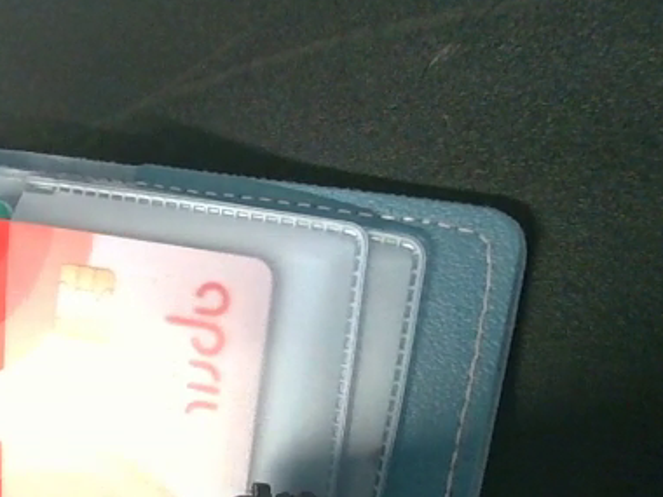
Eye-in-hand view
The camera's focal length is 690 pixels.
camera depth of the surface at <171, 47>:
116 mm.
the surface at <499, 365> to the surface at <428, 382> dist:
9 mm.
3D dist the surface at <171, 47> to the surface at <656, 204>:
78 mm.
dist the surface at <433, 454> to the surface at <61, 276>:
59 mm.
